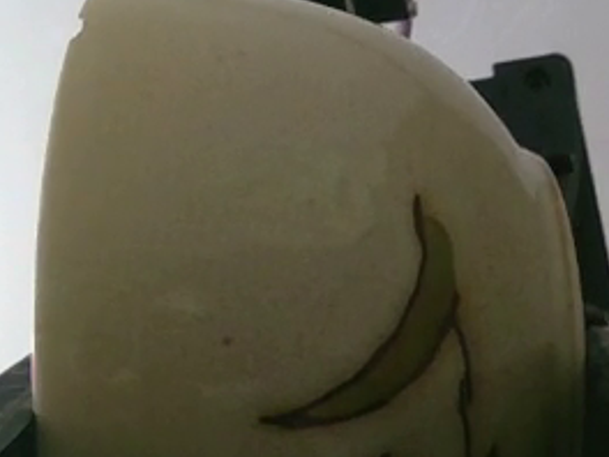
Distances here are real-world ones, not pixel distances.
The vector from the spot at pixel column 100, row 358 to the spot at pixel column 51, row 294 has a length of 0.8 centimetres.
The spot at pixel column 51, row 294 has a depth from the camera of 10.5 centimetres.
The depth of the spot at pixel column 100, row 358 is 10.6 centimetres.
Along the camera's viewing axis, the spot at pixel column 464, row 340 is 11.2 centimetres out.
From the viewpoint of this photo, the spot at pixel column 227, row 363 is 10.6 centimetres away.
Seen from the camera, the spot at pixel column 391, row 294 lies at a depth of 10.9 centimetres.
